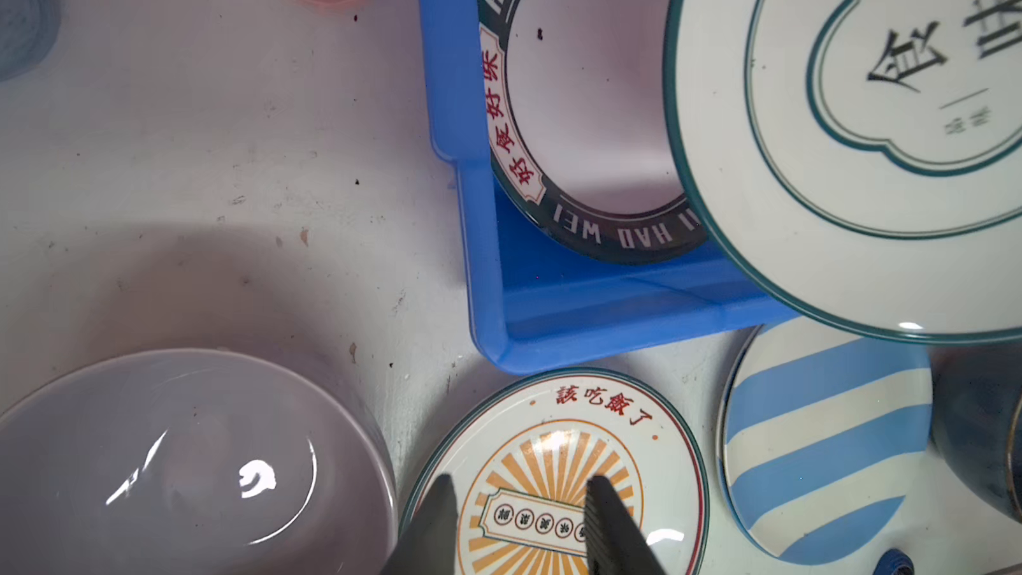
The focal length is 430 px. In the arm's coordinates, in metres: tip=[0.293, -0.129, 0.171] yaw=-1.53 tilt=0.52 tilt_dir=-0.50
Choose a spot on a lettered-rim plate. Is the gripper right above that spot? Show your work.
Lettered-rim plate: at (574, 82)
Where the gripper would land: (438, 345)
Gap right in the image ~ 0.076 m
Gap up in the image ~ 0.141 m
Image right, in the arm's axes = (cos(yaw), sin(yaw)) = (cos(-1.53), sin(-1.53)) = (0.041, -0.999)
Image up, in the arm's axes = (-sin(yaw), cos(yaw)) = (0.999, 0.041)
Move = gap right * image right + gap up * image up = 0.076 * (0.041, -0.999) + 0.141 * (0.999, 0.041) = (0.144, -0.070) m
New position = tip + move = (0.293, -0.129) + (0.144, -0.070) = (0.437, -0.199) m
Distance to move = sqrt(0.144**2 + (-0.070)**2) = 0.160 m
Lined up (within 0.02 m)? 0.160 >= 0.02, so no
